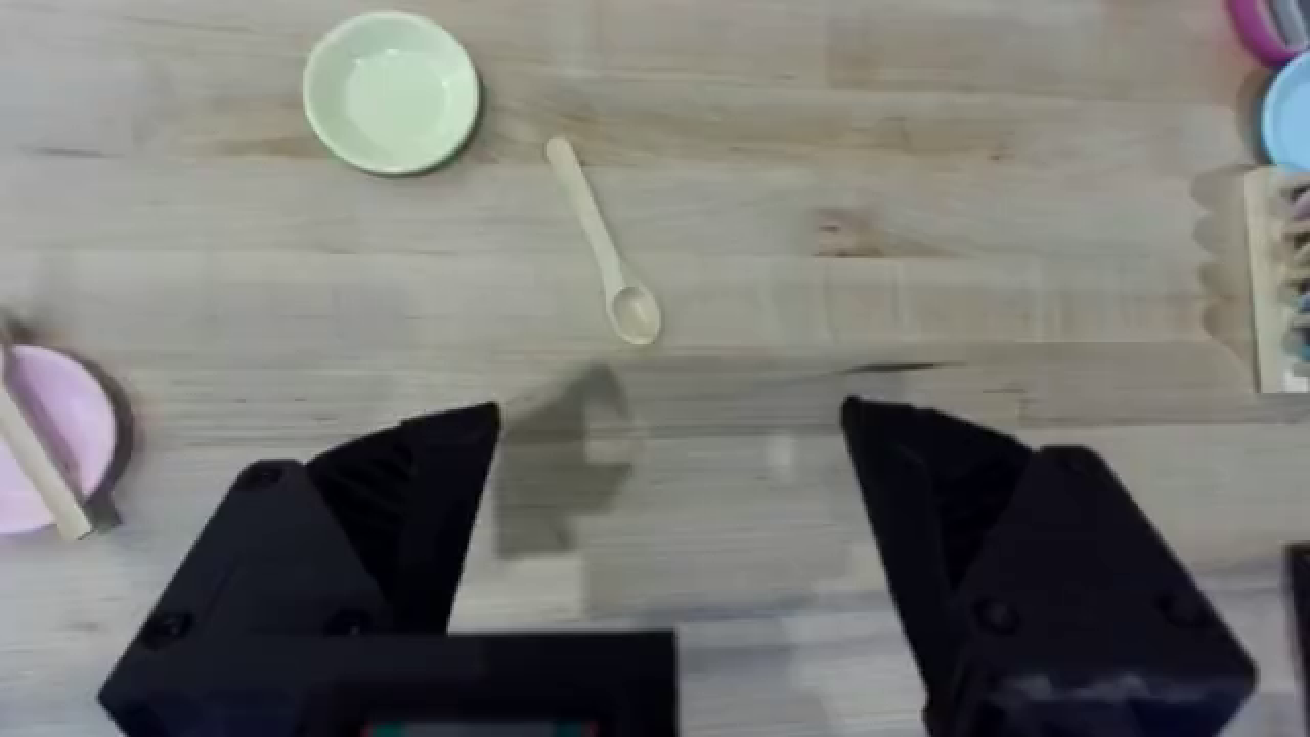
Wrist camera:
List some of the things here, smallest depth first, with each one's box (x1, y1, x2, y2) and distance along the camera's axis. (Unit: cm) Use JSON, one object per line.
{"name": "beige spoon", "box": [0, 326, 94, 540], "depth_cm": 31.3}
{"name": "pink plate", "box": [0, 346, 117, 534], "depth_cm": 32.1}
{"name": "light green bowl", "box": [303, 12, 481, 176], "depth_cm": 35.7}
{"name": "beige spoon", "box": [547, 137, 661, 346], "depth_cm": 36.6}

